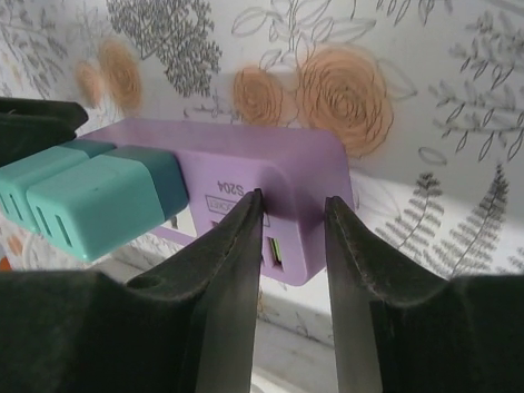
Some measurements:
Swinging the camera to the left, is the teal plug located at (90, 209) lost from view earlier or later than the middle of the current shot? later
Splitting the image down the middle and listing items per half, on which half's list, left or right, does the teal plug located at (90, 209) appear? left
